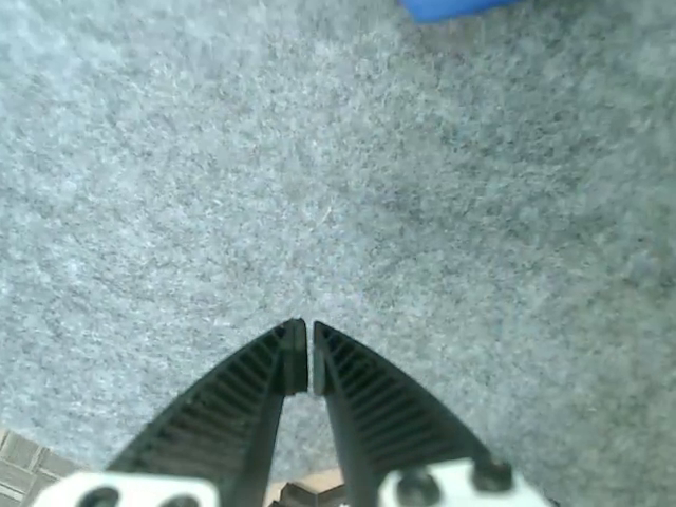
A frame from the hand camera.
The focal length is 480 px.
depth offset the spot at pixel x=609, y=473 relative to the spot at pixel x=29, y=168: 0.046m
depth offset the spot at pixel x=30, y=137 relative to the spot at pixel x=424, y=427: 0.062m
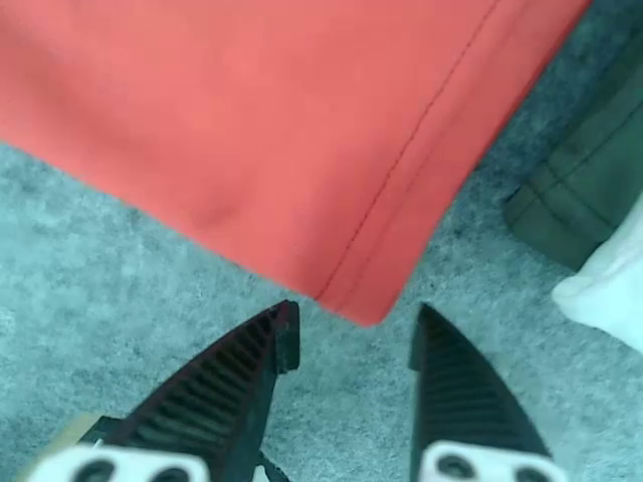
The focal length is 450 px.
depth offset the spot at pixel x=32, y=382 relative to the spot at pixel x=241, y=465: 0.080m
